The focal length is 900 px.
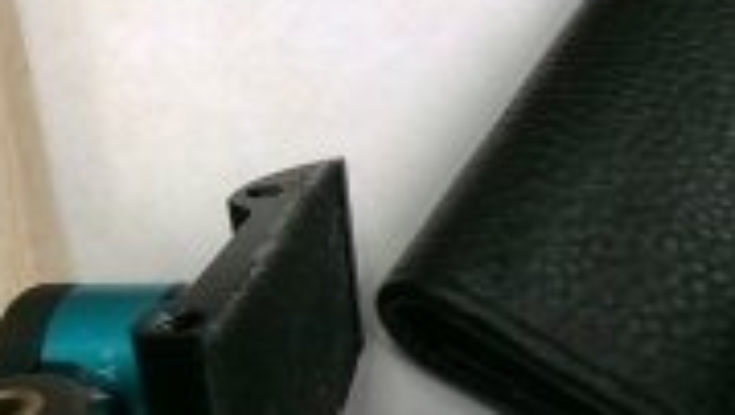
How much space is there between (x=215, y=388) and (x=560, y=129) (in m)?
0.068

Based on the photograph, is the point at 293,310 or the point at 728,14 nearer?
the point at 293,310

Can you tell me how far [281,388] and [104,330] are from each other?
0.62 inches

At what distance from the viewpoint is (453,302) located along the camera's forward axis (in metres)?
0.102

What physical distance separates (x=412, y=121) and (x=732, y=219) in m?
0.050

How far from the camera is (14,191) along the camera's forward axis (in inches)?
4.42

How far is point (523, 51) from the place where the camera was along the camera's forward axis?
14.2 centimetres

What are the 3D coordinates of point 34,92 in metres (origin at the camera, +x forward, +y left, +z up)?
(0.128, 0.041, 0.014)

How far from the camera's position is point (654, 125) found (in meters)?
0.106

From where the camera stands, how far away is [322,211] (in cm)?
9.1

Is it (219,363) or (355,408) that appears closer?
(219,363)

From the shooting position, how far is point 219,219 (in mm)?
119

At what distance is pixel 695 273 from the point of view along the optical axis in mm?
94

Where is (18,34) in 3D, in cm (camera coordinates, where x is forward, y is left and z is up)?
(13.3, 4.5, 2.3)

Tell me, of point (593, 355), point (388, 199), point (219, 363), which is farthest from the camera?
point (388, 199)

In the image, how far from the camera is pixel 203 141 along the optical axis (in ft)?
0.411

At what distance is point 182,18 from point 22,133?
0.028m

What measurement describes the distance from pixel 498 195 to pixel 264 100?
39 mm

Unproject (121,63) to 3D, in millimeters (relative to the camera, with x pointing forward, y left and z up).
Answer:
(131, 32, 19)

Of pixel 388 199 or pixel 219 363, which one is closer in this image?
pixel 219 363

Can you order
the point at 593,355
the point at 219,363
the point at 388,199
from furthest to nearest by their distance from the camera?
the point at 388,199
the point at 593,355
the point at 219,363

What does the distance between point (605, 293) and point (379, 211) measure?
1.53 inches

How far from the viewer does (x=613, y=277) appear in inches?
3.64
